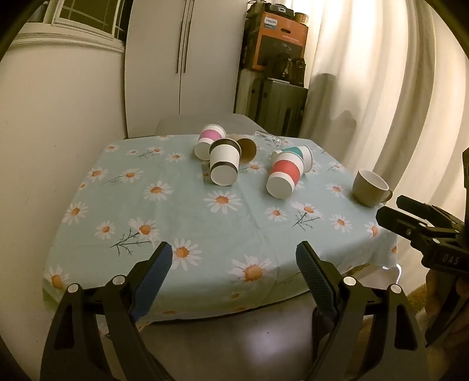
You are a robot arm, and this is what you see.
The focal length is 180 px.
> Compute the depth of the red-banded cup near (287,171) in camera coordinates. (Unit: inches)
13.3 inches
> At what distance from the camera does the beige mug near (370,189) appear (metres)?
0.343 metres
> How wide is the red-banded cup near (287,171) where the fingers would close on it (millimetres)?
58 millimetres
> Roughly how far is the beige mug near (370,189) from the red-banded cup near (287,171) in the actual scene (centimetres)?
22.2 centimetres
